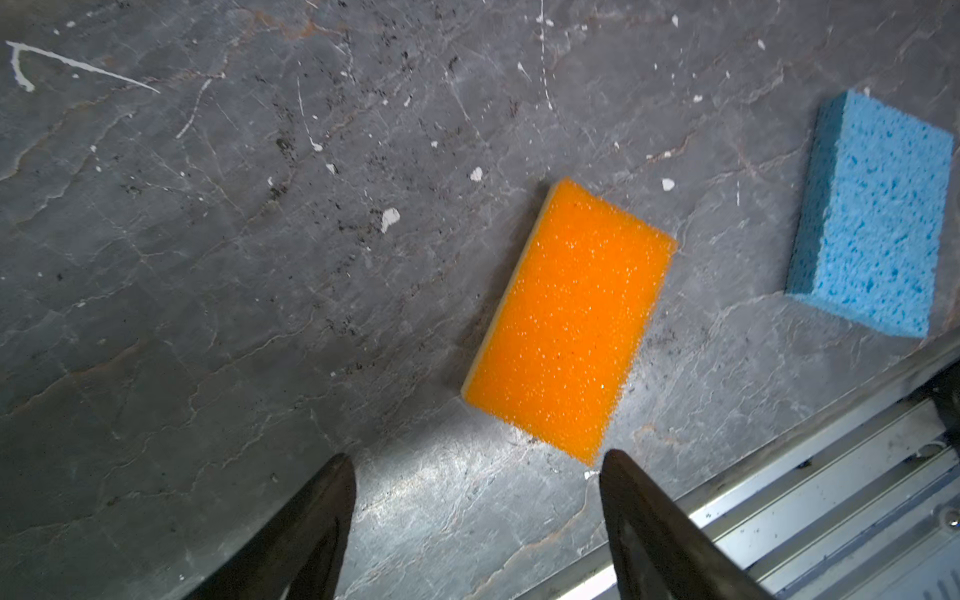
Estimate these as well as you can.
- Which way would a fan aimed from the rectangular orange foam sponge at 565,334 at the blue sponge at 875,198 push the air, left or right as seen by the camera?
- right
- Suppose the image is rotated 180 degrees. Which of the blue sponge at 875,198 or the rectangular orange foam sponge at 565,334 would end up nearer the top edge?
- the rectangular orange foam sponge
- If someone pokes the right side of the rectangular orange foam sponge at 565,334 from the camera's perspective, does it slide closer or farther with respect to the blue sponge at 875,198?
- farther
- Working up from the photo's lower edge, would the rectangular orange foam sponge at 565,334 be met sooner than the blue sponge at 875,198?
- yes
